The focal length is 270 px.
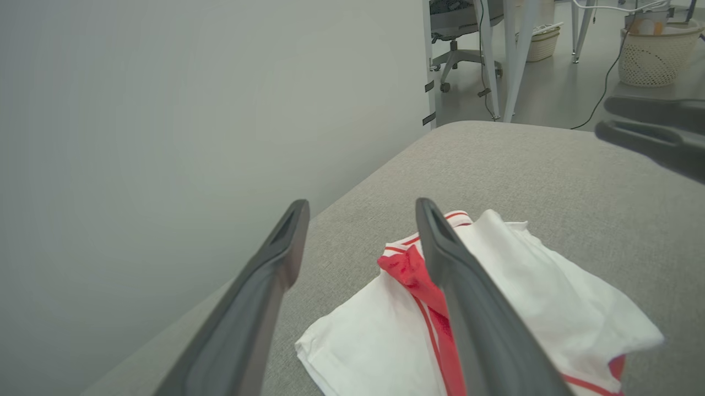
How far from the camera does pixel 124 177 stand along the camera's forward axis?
0.357 m

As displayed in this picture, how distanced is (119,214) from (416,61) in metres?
0.655

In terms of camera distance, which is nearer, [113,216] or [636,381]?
[636,381]

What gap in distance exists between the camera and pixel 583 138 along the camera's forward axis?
0.397 metres

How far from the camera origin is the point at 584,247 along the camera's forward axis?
24.5 centimetres

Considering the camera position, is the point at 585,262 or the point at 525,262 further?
the point at 585,262

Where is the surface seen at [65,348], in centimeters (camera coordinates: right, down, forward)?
(-40.6, 22.8, 35.4)

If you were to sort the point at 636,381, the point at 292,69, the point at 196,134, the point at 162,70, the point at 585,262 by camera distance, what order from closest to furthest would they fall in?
1. the point at 636,381
2. the point at 585,262
3. the point at 162,70
4. the point at 196,134
5. the point at 292,69

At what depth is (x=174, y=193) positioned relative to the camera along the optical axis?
40.4 centimetres

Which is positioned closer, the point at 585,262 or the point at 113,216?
the point at 585,262

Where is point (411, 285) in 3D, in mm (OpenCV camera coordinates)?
(47, 76, 210)

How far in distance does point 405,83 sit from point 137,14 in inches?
20.30

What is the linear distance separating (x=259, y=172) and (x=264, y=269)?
16.92 inches

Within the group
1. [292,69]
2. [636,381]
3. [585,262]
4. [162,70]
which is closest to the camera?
[636,381]

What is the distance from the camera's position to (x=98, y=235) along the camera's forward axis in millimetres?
353

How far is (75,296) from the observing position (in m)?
0.350

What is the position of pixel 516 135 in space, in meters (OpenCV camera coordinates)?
(0.279, -0.092, 0.446)

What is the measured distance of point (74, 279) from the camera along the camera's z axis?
0.346 m

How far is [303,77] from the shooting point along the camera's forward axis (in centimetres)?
47.5

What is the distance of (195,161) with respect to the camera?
0.410m

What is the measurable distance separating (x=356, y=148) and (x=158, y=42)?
0.387m

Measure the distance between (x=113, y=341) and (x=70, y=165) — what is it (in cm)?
27.7

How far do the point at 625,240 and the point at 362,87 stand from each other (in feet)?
1.572
